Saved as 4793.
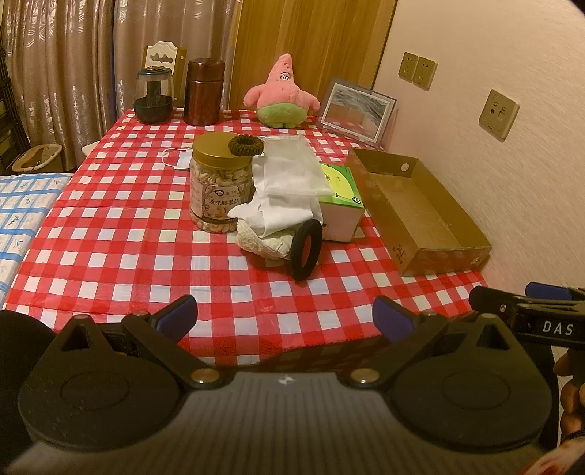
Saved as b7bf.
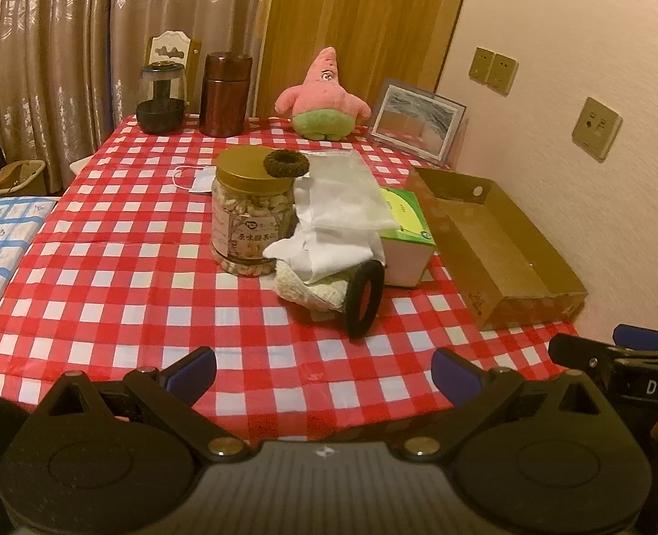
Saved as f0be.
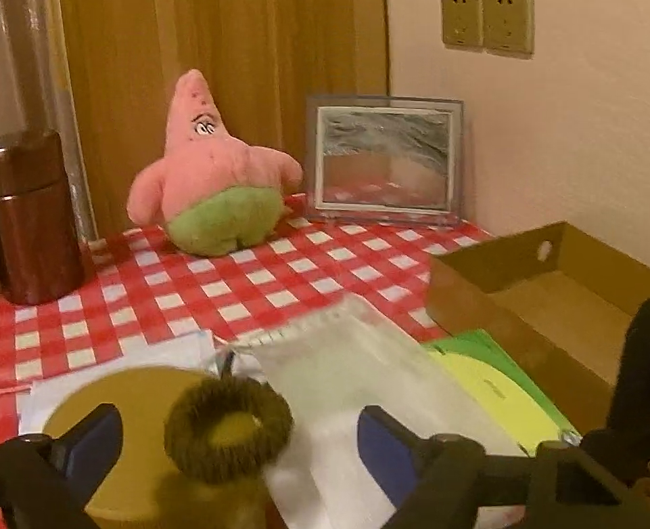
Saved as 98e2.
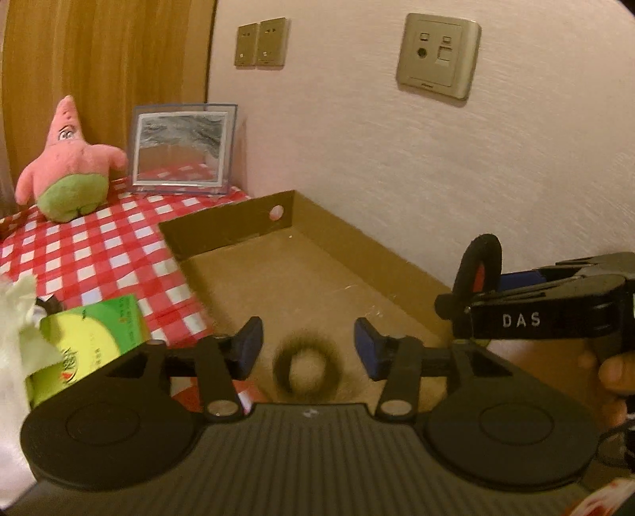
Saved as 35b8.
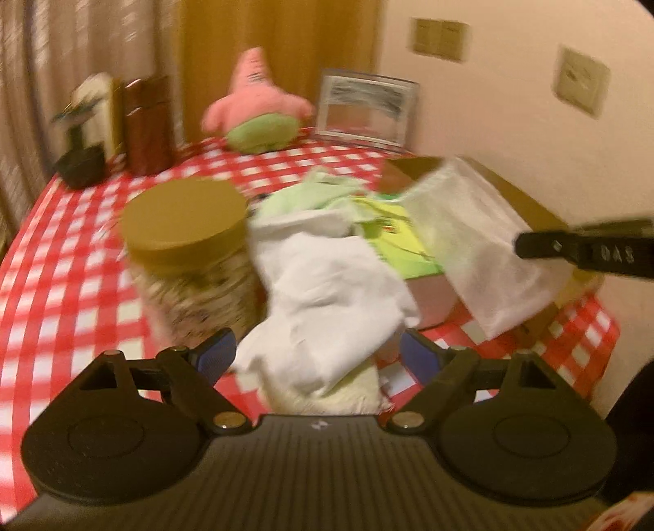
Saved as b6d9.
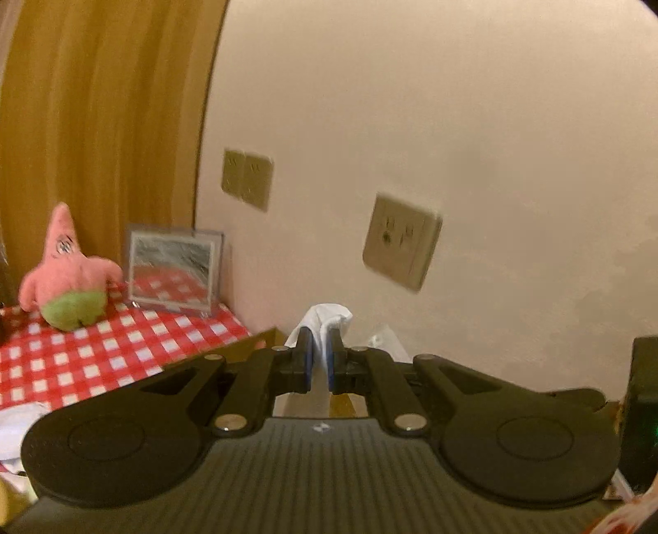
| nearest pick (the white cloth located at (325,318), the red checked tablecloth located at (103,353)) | the white cloth |
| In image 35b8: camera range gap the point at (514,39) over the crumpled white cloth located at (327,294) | 14.6 centimeters |
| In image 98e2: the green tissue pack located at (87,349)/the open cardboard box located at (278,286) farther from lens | the open cardboard box |
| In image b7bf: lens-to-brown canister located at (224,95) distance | 64.0 centimeters |
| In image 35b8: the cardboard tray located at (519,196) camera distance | 42.7 centimeters |
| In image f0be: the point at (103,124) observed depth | 62.3 centimeters |
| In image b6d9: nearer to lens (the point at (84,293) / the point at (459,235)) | the point at (459,235) |
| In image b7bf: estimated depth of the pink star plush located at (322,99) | 69.3 centimeters |
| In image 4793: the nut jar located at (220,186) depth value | 37.4 centimeters |
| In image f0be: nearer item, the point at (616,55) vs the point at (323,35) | the point at (616,55) |
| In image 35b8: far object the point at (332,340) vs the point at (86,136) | the point at (86,136) |
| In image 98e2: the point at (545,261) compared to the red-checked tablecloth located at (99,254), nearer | the point at (545,261) |
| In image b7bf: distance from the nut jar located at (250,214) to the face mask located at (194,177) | 27.2 centimeters |
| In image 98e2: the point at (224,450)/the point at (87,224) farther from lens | the point at (87,224) |
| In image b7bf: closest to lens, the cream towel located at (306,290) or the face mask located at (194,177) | the cream towel |
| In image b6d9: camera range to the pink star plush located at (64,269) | 41.9 centimeters |
